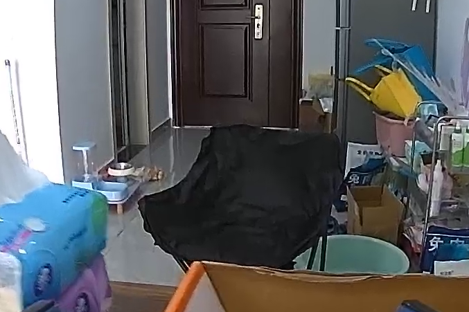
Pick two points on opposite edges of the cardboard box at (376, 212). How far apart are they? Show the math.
True size ≈ 24.2 cm
Opposite edges: (347, 206), (402, 218)
Size in pixels = √((402 - 347)² + (218 - 206)²) = 56 px
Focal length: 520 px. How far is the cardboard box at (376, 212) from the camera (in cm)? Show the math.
Depth = focal length · true size / size in pixels = 520 · 24.2 / 56 = 224.7 cm
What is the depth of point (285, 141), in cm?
161.6
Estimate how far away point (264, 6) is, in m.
4.36
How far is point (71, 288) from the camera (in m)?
0.36
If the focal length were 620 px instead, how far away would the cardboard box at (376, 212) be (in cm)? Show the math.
Depth = focal length · true size / size in pixels = 620 · 24.2 / 56 = 267.9 cm
